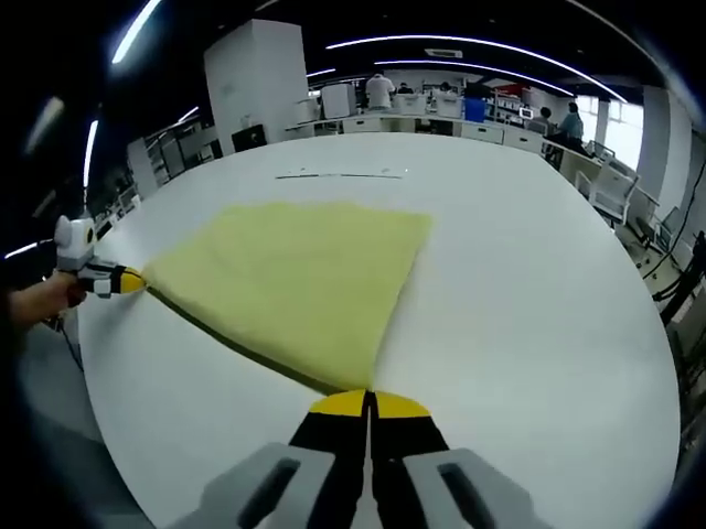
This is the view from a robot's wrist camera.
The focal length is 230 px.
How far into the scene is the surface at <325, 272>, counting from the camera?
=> ~18.8 cm
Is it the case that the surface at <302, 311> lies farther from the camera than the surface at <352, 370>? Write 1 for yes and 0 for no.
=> 1
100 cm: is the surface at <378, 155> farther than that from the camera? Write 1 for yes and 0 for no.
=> 0
